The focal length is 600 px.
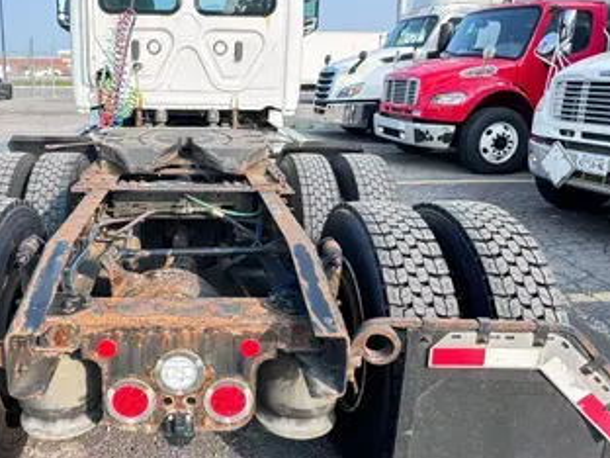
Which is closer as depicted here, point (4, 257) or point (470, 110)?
point (4, 257)

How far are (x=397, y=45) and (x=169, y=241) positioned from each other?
1048cm

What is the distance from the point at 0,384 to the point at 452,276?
170 cm

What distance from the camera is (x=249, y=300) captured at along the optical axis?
1958 millimetres

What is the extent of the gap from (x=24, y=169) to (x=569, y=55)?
7938 mm

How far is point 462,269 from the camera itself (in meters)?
2.37

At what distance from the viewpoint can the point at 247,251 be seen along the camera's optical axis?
2.70 m

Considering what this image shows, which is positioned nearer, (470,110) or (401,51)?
(470,110)

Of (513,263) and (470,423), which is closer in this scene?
(470,423)

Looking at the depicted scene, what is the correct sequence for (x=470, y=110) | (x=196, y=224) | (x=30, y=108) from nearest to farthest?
1. (x=196, y=224)
2. (x=470, y=110)
3. (x=30, y=108)

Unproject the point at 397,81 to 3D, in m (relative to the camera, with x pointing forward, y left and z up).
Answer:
(10.23, -1.47, 2.47)

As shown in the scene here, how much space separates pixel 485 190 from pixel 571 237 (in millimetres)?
2322

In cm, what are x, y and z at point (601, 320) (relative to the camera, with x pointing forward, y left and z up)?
(417, -179, -54)

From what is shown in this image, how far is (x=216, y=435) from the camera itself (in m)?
2.63

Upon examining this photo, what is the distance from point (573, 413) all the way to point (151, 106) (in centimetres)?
440

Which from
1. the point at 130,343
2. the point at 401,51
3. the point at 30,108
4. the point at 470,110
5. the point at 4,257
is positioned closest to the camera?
the point at 130,343

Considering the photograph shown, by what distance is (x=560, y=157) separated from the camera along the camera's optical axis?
20.7ft

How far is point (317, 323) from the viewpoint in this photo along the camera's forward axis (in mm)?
1748

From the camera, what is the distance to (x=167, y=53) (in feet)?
17.4

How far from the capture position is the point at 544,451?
1889 millimetres

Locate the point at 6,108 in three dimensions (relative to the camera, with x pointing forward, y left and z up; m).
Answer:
(21.97, 11.73, 4.74)

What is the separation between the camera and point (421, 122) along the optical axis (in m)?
9.41

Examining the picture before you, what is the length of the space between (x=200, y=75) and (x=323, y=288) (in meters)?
3.98
